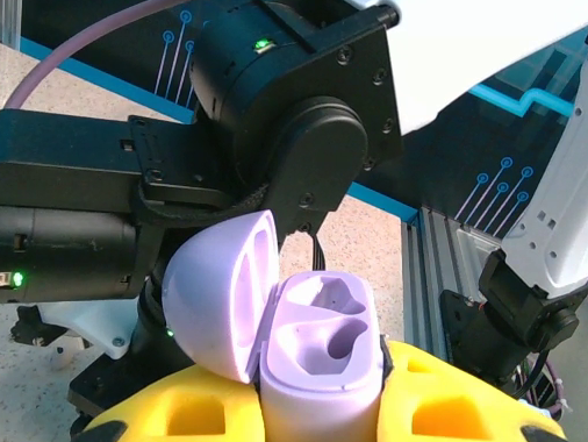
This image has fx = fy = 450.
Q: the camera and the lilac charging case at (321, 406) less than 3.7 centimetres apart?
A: No
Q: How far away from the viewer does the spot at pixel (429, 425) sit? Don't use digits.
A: Eight centimetres
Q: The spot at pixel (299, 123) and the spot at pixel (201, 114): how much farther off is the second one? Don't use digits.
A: Six centimetres
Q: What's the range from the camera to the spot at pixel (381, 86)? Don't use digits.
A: Sixteen centimetres
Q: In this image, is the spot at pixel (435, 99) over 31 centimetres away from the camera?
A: No
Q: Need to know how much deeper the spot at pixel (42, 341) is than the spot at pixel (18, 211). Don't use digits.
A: Ten centimetres
